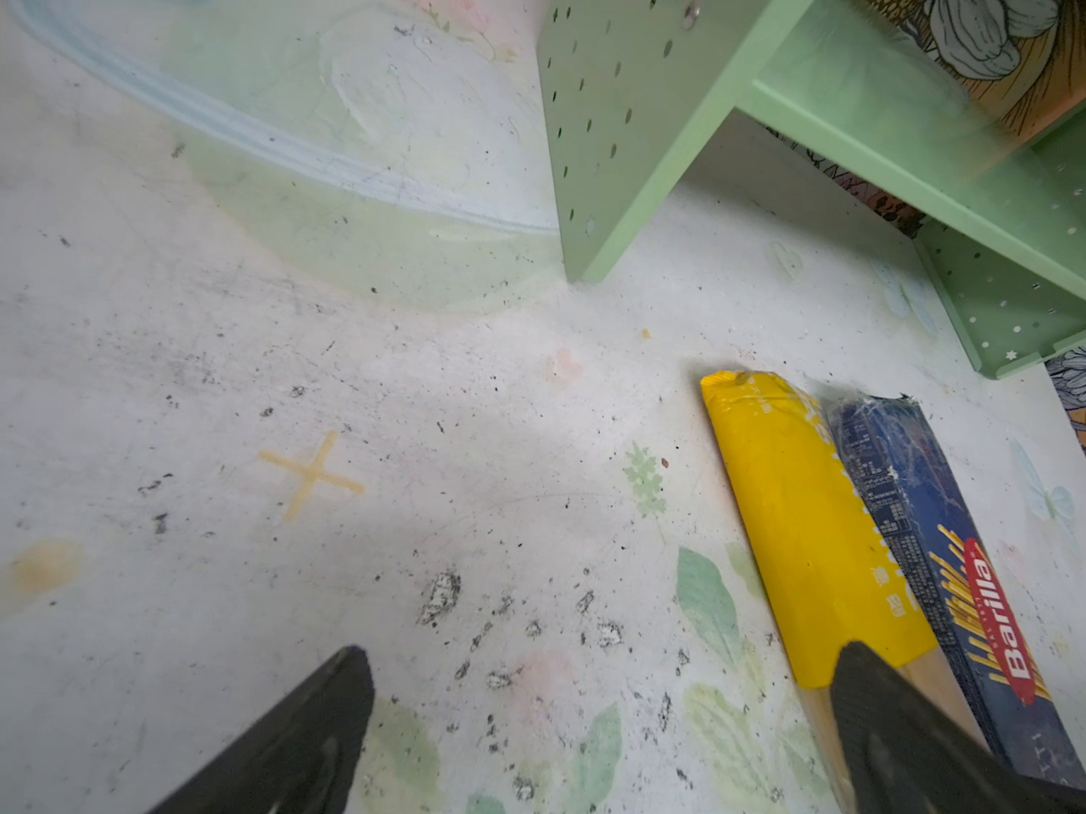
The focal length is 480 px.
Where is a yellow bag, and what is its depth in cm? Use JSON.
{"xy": [841, 597], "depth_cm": 23.2}
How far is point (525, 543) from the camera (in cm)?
19.2
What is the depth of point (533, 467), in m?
0.21
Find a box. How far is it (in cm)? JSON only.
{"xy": [883, 435], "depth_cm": 29.8}
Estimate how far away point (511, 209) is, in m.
0.26
